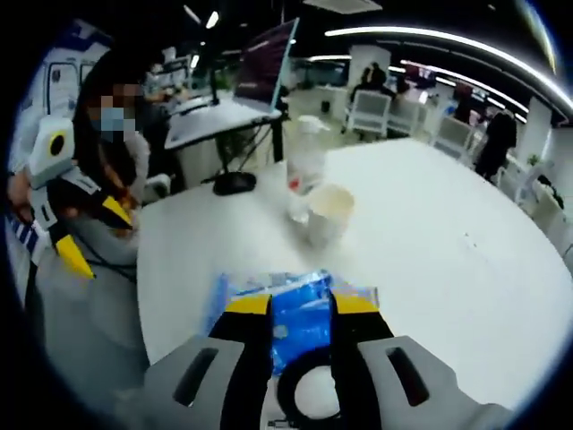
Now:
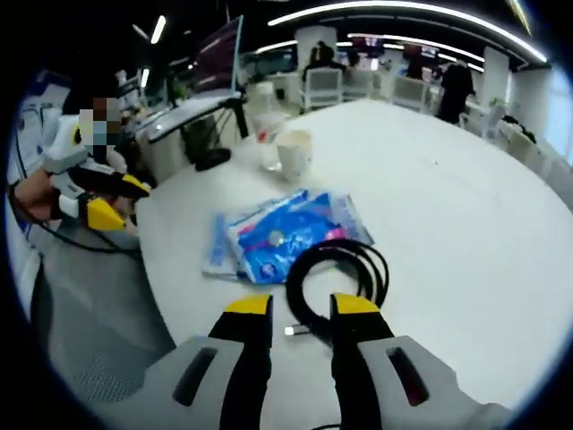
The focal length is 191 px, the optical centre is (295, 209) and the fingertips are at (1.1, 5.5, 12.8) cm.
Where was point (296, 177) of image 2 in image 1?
[323, 246]
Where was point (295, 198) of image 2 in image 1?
[314, 281]
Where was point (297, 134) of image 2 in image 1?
[335, 197]
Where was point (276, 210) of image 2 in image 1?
[289, 293]
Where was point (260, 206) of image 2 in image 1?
[273, 278]
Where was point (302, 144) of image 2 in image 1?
[337, 214]
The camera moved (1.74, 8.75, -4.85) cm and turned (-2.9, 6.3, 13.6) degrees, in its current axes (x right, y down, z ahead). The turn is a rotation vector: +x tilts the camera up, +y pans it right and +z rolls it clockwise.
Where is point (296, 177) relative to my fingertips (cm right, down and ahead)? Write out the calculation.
In image 1: (323, 246)
Lens distortion: small
Without the rotation = (323, 246) rotated by (2.9, -6.3, -13.6) degrees = (308, 231)
Parallax in y = 231 - 177 = 54 px
Pixels from centre = 231 - 209 = 22 px
Depth = (focal length * move down - pixels from centre * move ahead) / parallax = (191 * 8.75 - 22 * (-4.85)) / 54 = (1671.25 - (-106.7)) / 54 = 1777.95 / 54 = 32.9 cm
Right of the camera = (x - centre x) * depth / focal length = (296 - 295) * 32.9 / 191 = 0.2 cm
Down from the camera = (y - centre y) * depth / focal length = (177 - 209) * 32.9 / 191 = -5.5 cm
Offset = (right, down, depth) - fingertips = (0.2, -5.5, 32.9) - (1.1, 5.5, 12.8) = (-0.9, -11.0, 20.1) cm
If I closed now, would that point be between the fingertips? no
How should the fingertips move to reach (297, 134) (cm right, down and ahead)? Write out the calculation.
In image 1: (335, 197)
Lens distortion: too large to triangulate
Estimated depth ≈ 31.8 cm
Right of the camera ≈ 0.4 cm
Down from the camera ≈ -13.2 cm
Offset = (right, down, depth) - fingertips = (0.4, -13.2, 31.8) - (1.1, 5.5, 12.8) = (-0.7, -18.7, 19.0) cm
If I closed now, would that point be between the fingertips? no
